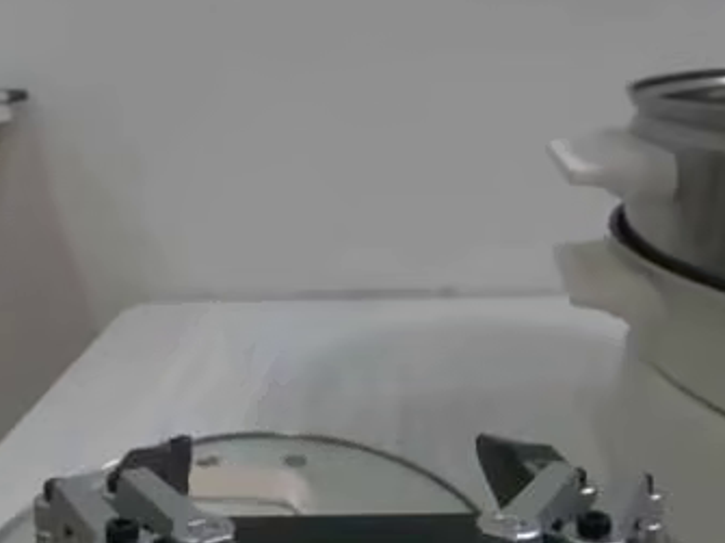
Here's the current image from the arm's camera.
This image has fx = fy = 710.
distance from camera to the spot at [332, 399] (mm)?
Around 520 millimeters.
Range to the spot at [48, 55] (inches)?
The depth is 26 inches.
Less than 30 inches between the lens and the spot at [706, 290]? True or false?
True
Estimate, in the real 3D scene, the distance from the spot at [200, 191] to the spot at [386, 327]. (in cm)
23 centimeters
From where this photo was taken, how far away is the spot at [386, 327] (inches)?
Its depth is about 25 inches.
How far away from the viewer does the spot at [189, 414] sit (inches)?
Close to 20 inches.
